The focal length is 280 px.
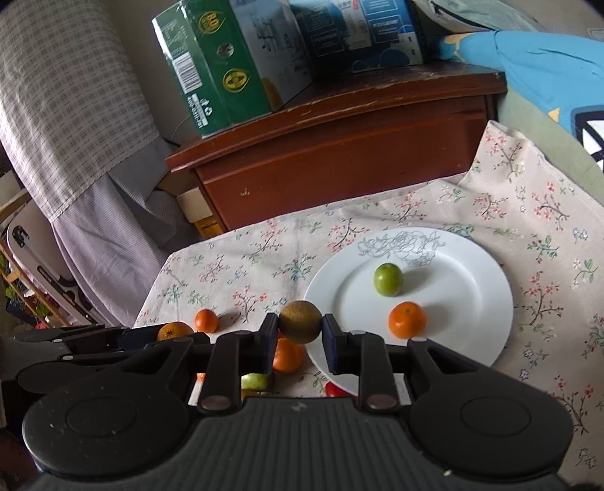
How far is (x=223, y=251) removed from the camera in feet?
1.440

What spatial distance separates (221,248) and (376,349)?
395mm

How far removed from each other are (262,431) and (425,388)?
0.145ft

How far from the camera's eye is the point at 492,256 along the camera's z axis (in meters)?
0.253

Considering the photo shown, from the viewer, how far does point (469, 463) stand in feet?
0.110

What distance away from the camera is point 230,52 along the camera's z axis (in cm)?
26.7

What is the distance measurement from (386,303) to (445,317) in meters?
0.061

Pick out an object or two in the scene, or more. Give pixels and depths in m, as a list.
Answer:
- brownish-green fruit (301, 322): 0.137 m
- white plate (476, 264): 0.246 m
- small orange (407, 319): 0.214 m
- green fruit (388, 278): 0.253 m

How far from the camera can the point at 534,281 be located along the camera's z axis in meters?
0.211

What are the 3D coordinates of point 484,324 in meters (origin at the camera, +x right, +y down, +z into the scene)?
(0.160, 0.060, 0.197)

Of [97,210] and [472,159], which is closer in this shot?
[472,159]

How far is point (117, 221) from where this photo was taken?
20.41 inches

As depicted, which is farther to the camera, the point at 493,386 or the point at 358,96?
the point at 358,96

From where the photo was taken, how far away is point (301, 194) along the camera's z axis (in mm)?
408

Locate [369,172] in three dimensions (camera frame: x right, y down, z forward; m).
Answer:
(0.099, -0.114, 0.375)

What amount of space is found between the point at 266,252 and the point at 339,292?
0.485 feet

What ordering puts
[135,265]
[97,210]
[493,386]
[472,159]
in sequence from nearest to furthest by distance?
[493,386] < [472,159] < [97,210] < [135,265]

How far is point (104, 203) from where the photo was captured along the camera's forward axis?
49.4cm
